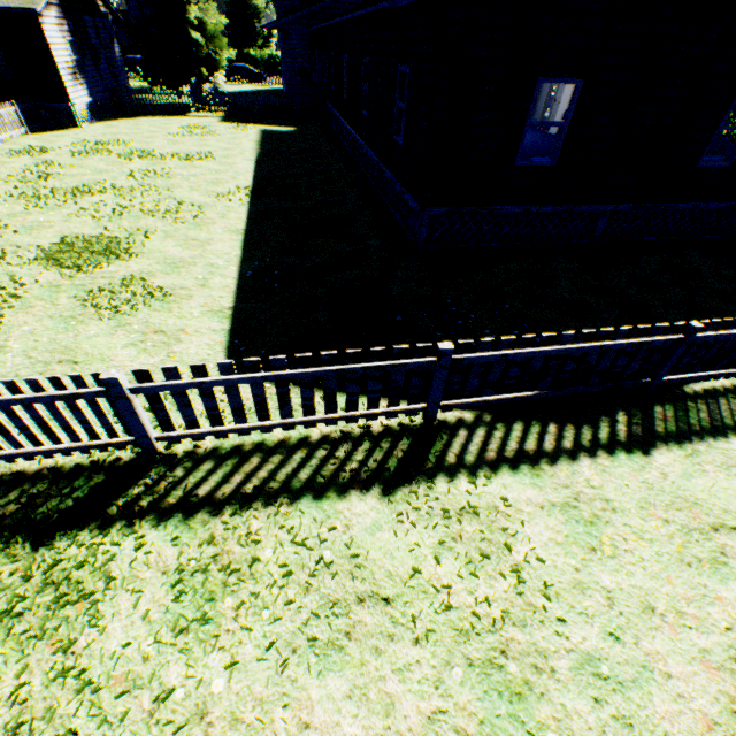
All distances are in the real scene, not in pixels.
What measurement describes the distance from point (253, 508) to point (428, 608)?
2028 mm

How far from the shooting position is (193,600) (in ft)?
10.9

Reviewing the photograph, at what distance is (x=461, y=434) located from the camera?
195 inches

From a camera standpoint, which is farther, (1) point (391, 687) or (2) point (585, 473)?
(2) point (585, 473)

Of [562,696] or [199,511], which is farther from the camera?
[199,511]

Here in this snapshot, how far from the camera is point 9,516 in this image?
3859 millimetres

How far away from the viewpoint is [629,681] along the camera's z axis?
3.06 meters

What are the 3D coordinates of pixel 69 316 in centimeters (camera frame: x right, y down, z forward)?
(-535, -92, 659)

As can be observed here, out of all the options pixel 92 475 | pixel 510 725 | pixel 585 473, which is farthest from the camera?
pixel 585 473

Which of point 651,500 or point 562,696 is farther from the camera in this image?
point 651,500

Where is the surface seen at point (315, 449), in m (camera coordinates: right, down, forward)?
(-0.66, 1.03, 4.68)

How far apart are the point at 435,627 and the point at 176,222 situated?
10.9 m

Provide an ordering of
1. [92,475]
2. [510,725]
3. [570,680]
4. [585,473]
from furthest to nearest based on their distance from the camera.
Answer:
[585,473]
[92,475]
[570,680]
[510,725]

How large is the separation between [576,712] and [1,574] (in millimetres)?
5163

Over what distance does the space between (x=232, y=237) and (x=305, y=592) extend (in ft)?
28.6

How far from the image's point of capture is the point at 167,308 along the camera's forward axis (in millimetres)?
6926

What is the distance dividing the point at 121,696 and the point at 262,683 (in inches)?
42.2

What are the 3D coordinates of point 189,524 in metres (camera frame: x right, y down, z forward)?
(-1.88, 1.65, 3.86)

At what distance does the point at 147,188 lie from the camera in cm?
1230

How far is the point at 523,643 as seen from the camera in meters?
3.22

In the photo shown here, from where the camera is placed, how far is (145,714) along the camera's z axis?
9.13 feet

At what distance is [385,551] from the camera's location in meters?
3.76

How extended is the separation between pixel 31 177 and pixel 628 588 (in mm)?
18818
